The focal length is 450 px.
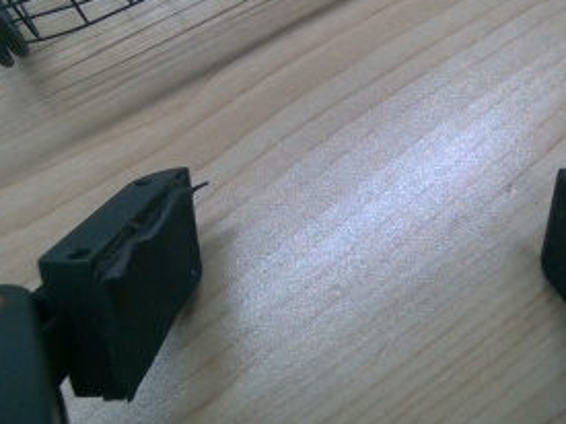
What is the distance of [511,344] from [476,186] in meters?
0.038

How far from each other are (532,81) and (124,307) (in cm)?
11.5

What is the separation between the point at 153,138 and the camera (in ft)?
0.400

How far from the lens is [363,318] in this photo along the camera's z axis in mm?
97

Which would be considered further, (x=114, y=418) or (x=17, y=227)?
(x=17, y=227)

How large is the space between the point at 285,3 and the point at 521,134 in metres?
0.081

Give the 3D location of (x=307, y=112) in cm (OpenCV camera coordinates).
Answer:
(0.7, -2.7, 12.0)

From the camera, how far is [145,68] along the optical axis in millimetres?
132

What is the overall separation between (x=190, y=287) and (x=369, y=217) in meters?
0.043

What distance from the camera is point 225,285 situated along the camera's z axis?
0.340 ft

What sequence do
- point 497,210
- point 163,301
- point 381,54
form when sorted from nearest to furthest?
1. point 163,301
2. point 497,210
3. point 381,54

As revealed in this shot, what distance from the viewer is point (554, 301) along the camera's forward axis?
0.092 meters

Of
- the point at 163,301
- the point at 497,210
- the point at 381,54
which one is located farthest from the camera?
the point at 381,54

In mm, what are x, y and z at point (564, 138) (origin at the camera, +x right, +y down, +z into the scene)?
(74, -19, 108)

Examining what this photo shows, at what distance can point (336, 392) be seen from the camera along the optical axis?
0.092 metres

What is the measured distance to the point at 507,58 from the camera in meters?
0.120

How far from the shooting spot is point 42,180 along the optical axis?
4.75 inches

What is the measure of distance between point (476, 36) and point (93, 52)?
0.368ft

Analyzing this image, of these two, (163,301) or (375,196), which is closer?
(163,301)

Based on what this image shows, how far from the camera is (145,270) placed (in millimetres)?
72

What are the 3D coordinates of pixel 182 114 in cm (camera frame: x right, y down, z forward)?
(-2.7, -2.6, 12.4)

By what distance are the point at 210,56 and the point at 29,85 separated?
5.1cm

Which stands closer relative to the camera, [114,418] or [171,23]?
[114,418]
